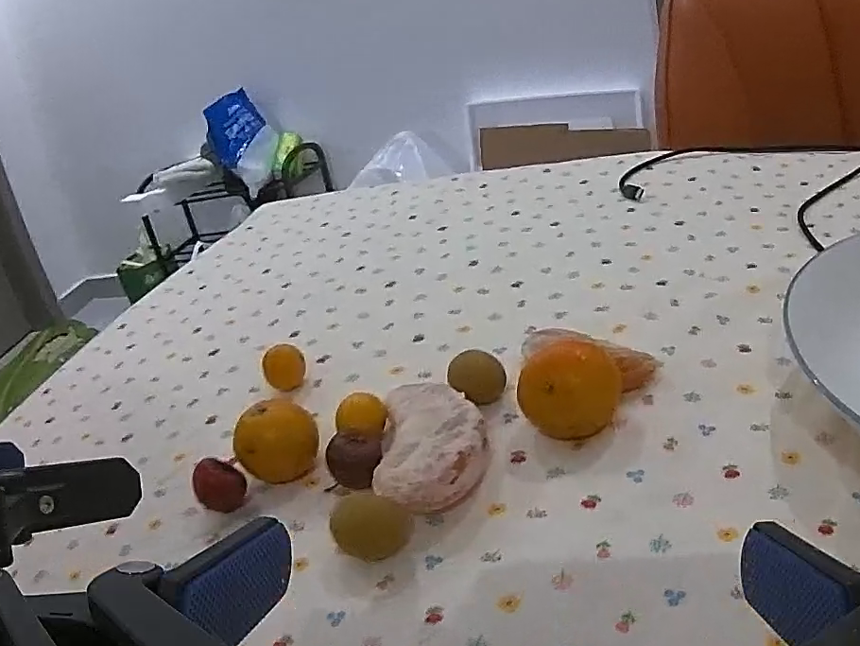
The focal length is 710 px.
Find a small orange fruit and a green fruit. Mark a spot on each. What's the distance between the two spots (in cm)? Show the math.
Small orange fruit: pixel (568, 382), depth ~ 28.3 cm
Green fruit: pixel (473, 374), depth ~ 32.6 cm
Difference in the image plane ~ 4.0 cm
Depth difference = 32.6 - 28.3 = 4.3 cm
Total distance = sqrt(difference in the image plane**2 + depth difference**2) = sqrt(4.0**2 + 4.3**2) = 5.9 cm
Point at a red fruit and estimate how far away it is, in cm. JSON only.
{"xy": [216, 480], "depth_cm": 28.7}
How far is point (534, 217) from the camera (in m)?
0.52
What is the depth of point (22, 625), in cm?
6.4
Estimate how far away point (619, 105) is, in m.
1.69
